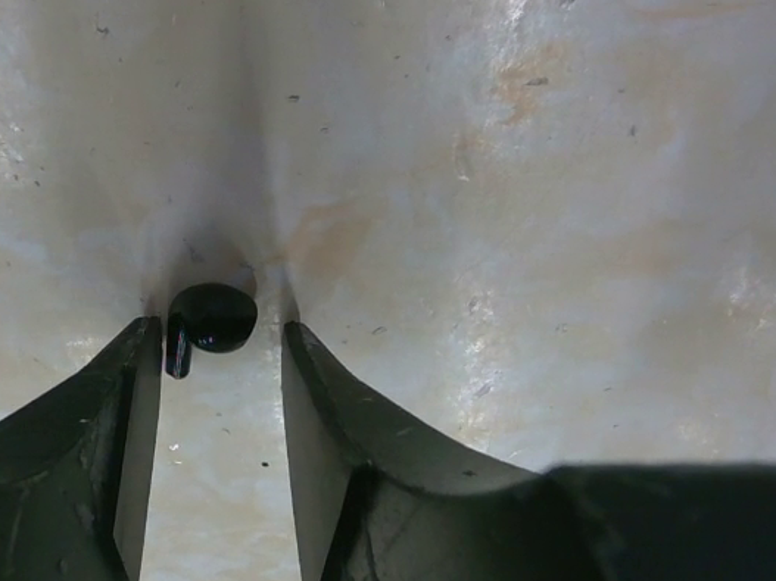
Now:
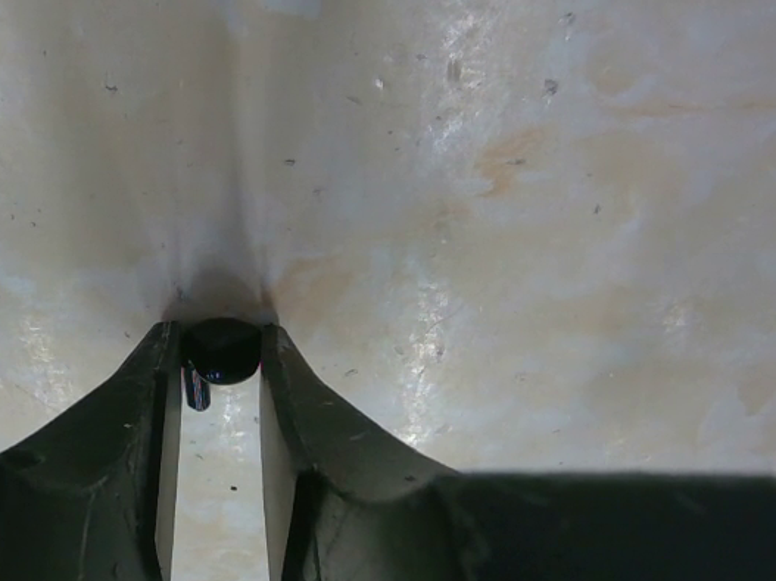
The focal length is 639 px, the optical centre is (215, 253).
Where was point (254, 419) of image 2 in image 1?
[277, 389]
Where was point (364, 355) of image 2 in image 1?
[390, 310]
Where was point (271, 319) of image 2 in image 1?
[287, 275]
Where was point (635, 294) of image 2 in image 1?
[684, 227]
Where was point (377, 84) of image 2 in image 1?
[379, 4]
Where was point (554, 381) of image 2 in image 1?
[600, 331]
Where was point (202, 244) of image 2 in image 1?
[210, 196]
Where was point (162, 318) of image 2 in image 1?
[171, 280]
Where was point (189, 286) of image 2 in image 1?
[199, 242]
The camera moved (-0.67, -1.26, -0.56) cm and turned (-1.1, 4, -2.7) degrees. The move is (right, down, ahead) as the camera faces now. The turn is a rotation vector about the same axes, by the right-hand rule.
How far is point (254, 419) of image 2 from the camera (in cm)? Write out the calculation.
In image 1: (277, 389)
Lens distortion: small
With the camera's turn undone = (277, 389) rotated by (1.1, -4, 2.7) degrees = (226, 377)
Parallax in y = 377 - 419 = -42 px
Pixels from centre = 377 - 253 = 124 px
Depth = (focal length · move down - pixels from centre · move ahead) / parallax = (639 · (-1.26) - 124 · (-0.56)) / (-42) = (-805.14 - (-69.44)) / (-42) = -735.7 / (-42) = 17.5 cm
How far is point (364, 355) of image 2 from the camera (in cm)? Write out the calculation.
In image 1: (390, 310)
Lens distortion: small
With the camera's turn undone = (390, 310) rotated by (1.1, -4, 2.7) degrees = (340, 304)
Parallax in y = 304 - 355 = -51 px
Pixels from centre = 304 - 253 = 51 px
Depth = (focal length · move down - pixels from centre · move ahead) / parallax = (639 · (-1.26) - 51 · (-0.56)) / (-51) = (-805.14 - (-28.56)) / (-51) = -776.58 / (-51) = 15.2 cm
